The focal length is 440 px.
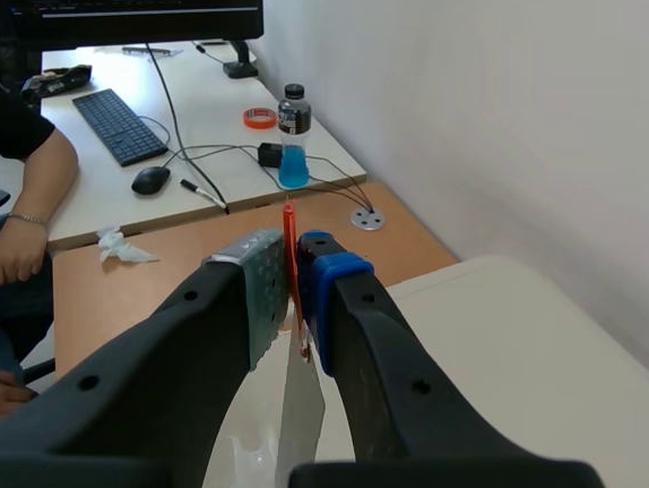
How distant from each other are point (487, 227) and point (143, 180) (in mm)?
707

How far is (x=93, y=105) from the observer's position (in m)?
1.216

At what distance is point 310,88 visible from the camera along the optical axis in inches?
49.91

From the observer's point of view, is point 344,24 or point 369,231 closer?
point 369,231

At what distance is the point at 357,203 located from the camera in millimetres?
986

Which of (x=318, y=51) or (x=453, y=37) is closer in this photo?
(x=453, y=37)

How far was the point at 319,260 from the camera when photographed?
106 millimetres

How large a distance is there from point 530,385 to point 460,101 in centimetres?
50.5

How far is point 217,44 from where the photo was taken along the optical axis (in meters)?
1.674

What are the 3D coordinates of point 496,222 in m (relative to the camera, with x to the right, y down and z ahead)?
(0.294, -0.037, 0.747)

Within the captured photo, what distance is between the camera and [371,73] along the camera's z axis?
3.172 ft

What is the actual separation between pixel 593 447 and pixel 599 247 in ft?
1.015

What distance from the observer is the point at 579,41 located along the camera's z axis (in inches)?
20.85

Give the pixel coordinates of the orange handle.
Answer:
(290,222)

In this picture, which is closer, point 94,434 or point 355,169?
point 94,434

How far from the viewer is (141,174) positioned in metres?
0.965

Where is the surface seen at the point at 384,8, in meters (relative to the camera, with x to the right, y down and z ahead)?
(0.119, -0.465, 0.858)

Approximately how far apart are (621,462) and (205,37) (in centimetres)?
126.4
